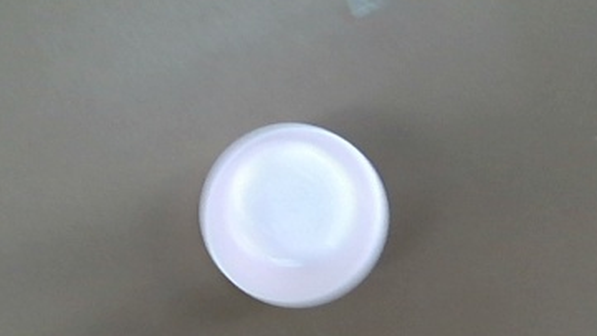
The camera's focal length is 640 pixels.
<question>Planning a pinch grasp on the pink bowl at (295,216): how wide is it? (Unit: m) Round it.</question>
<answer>Approximately 0.13 meters.</answer>
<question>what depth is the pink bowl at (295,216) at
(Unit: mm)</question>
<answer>Looks like 461 millimeters.</answer>
